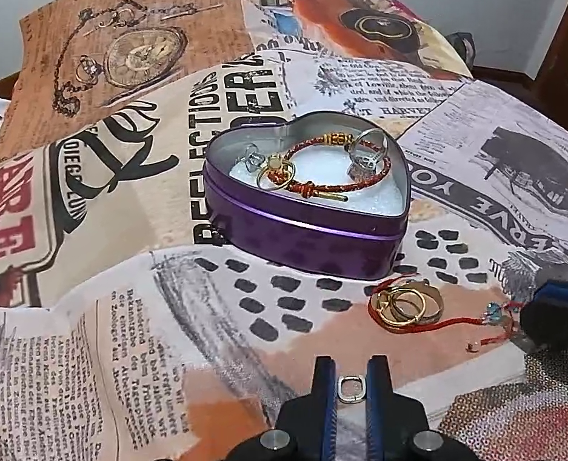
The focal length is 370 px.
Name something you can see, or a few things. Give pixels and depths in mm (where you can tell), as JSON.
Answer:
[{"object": "purple heart-shaped tin", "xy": [305, 206], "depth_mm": 145}, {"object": "small silver ring", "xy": [349, 388]}, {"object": "gold rings", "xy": [407, 305]}, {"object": "printed bedspread", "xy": [49, 357], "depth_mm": 141}]

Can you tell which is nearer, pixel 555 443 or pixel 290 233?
pixel 555 443

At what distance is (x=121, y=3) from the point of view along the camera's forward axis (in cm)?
50.4

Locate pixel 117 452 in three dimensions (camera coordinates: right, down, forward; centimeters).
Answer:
(-6.3, 7.4, 10.6)

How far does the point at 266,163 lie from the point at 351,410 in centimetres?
12.1

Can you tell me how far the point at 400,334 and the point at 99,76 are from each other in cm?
53.6

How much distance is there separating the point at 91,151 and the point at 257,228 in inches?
7.16

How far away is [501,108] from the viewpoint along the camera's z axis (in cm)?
29.7

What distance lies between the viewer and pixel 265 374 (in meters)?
0.12

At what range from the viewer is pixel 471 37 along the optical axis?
1.39 metres

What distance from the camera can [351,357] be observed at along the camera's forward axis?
0.13 meters

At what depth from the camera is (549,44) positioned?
1570 mm

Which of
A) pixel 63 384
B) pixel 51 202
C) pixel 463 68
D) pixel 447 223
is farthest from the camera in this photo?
pixel 463 68

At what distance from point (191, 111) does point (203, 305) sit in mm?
168

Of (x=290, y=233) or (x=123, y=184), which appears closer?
(x=290, y=233)

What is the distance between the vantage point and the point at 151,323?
0.14 m

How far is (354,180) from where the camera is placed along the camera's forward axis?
0.18 meters

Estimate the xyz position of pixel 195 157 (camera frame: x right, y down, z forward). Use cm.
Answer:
(-5.6, -4.5, 22.5)
